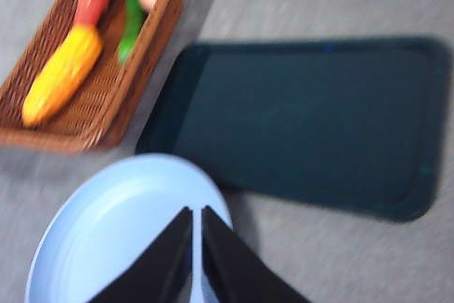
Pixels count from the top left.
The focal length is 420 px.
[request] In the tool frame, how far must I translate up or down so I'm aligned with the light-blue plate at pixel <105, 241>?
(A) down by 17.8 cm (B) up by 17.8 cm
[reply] (A) down by 17.8 cm
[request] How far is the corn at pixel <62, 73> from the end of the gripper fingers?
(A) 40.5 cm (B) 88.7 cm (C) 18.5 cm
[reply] (A) 40.5 cm
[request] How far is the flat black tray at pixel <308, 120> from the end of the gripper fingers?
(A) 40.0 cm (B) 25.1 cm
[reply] (B) 25.1 cm
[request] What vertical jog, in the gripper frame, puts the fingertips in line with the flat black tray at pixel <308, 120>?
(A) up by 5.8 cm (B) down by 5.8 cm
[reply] (B) down by 5.8 cm
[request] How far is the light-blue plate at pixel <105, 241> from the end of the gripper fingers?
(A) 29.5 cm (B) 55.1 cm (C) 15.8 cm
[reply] (A) 29.5 cm
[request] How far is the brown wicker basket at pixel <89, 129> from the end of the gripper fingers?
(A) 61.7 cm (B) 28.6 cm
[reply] (B) 28.6 cm
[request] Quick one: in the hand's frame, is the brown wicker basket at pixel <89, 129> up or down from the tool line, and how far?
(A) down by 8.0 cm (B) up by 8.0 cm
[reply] (A) down by 8.0 cm
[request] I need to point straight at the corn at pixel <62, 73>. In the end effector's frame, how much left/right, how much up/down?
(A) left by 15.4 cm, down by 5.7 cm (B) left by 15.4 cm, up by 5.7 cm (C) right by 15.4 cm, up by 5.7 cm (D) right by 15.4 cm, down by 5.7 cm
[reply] (A) left by 15.4 cm, down by 5.7 cm
